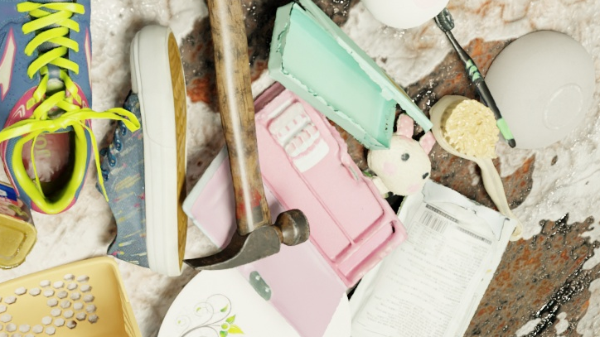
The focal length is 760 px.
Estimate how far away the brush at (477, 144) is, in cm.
87.9
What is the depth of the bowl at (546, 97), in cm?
84.1
